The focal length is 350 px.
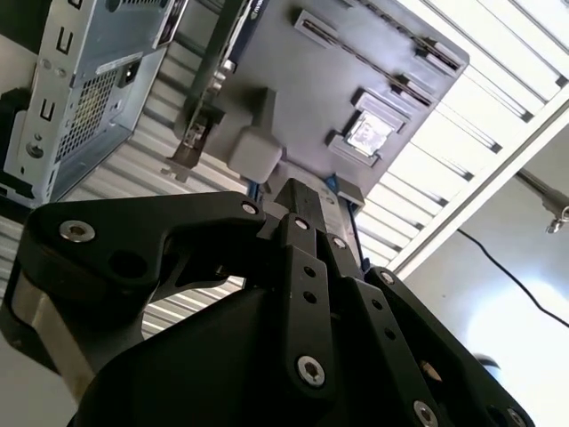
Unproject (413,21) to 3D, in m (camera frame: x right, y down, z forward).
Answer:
(0.113, -0.165, 0.301)

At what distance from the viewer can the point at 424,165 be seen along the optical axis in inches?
15.03

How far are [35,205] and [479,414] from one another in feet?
0.805

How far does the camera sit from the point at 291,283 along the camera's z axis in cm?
8.2

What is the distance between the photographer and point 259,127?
230mm

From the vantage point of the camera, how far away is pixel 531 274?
153.6 cm

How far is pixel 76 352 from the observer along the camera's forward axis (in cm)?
6.2

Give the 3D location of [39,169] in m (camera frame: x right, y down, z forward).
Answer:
(-0.138, -0.025, 0.197)

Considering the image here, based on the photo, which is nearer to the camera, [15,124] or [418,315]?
[418,315]

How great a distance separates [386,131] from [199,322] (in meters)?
0.312

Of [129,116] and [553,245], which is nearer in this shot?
[129,116]

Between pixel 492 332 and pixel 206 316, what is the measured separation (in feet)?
6.815

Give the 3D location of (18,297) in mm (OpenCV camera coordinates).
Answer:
(-55, 18, 73)

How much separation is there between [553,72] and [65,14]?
1.307 ft

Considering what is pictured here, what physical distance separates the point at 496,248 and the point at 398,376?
164.4cm

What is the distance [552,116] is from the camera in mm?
359

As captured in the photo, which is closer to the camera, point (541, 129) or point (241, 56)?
point (241, 56)

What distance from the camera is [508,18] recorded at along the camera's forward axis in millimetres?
307

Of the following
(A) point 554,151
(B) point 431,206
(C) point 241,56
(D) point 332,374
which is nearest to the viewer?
(D) point 332,374

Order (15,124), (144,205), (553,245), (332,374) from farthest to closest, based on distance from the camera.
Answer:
(553,245) → (15,124) → (144,205) → (332,374)

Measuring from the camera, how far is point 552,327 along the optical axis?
1731mm

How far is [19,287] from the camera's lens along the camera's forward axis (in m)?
0.071

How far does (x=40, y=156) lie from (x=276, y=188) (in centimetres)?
17.3
